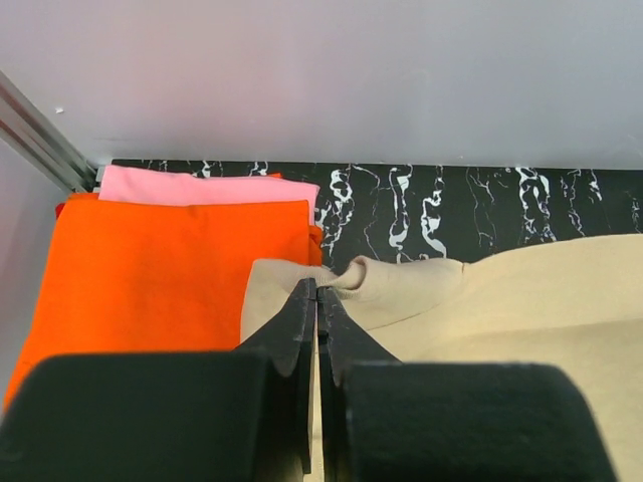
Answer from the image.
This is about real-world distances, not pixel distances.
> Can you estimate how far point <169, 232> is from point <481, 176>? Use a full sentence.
The real-world distance between point <481, 176> and point <169, 232> is approximately 36.3 cm.
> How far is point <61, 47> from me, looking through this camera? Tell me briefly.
The range from the camera to point <61, 47> is 30.6 cm.
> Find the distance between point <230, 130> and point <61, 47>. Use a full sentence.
The vector from point <230, 130> to point <61, 47> has a length of 15.5 cm.
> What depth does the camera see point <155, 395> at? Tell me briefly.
In camera coordinates, point <155, 395> has a depth of 3.3 cm.
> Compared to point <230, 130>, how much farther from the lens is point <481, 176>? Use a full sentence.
Point <481, 176> is farther from the camera than point <230, 130> by 6.7 cm.
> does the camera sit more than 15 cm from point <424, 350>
Yes.
